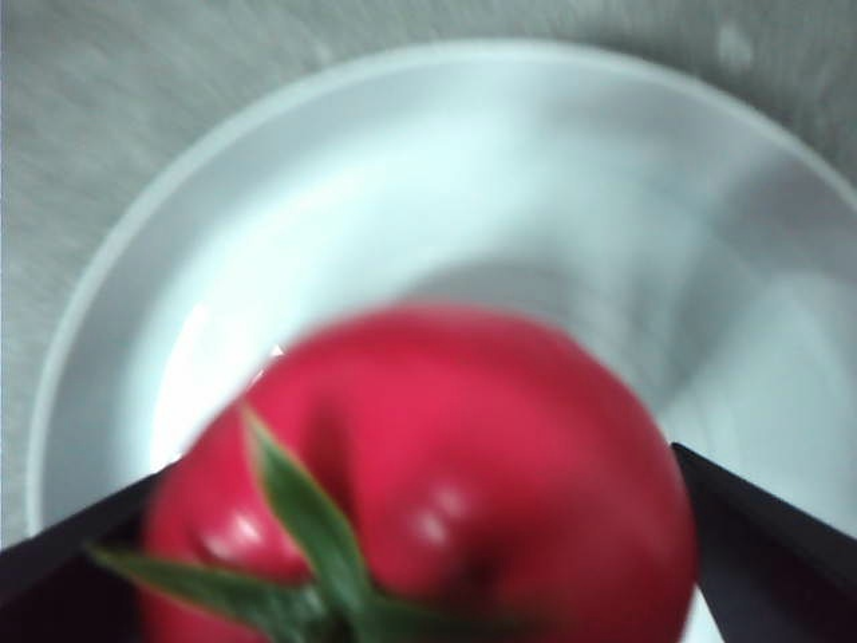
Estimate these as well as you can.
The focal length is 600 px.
### Should the gripper move right or left so that it ends up closer to the white plate seen at (584, 188)?
right

### Please determine whether the tomato seen at (501, 478) exceeds 4.6 inches in straight-line distance from the gripper's fingertips. Write 1 for yes and 0 for no.
0

### Image-space vertical direction of the tomato seen at (501, 478) relative to the white plate seen at (584, 188): up or down?
down

### Is the tomato seen at (501, 478) farther from the camera than the white plate seen at (584, 188)? Answer farther if so, closer if not.
closer

